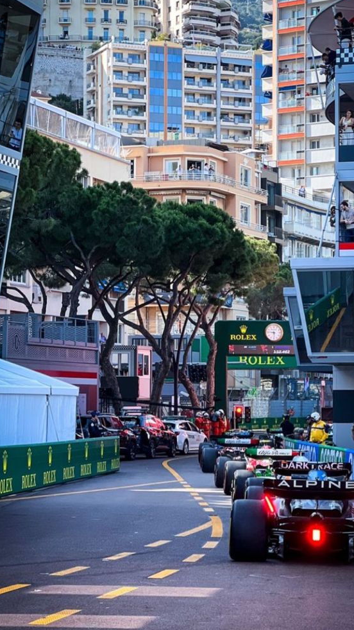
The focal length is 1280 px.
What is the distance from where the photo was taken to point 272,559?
14845 millimetres

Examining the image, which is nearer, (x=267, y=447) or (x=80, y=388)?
(x=267, y=447)

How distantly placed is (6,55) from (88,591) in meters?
17.3

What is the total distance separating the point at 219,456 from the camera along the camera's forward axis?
103ft

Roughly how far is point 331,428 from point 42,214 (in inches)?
704

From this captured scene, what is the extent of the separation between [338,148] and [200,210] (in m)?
23.0

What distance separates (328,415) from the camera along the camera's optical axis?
222 feet

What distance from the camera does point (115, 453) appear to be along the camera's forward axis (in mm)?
39207

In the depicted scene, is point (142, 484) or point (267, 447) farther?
point (142, 484)

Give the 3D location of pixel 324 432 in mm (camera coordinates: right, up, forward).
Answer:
(3674, -2930, 31938)

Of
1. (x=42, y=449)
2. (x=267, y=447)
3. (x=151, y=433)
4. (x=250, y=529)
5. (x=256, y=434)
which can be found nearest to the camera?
(x=250, y=529)

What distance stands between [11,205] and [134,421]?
74.9ft

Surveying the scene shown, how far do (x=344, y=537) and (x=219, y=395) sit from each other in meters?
60.9

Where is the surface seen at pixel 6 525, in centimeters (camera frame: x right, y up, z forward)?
(-268, -330, 2015)

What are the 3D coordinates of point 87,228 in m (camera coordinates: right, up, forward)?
(-4.11, 3.95, 58.83)

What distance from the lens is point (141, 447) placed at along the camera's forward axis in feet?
164

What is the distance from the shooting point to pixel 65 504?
81.1ft

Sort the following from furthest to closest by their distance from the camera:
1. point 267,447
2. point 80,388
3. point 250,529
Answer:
point 80,388
point 267,447
point 250,529

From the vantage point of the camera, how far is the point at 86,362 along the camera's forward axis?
201 feet

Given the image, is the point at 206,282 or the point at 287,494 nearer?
the point at 287,494

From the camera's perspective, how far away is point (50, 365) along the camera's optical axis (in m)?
58.4

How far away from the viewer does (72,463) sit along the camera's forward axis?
3359 cm

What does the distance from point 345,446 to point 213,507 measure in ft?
77.2
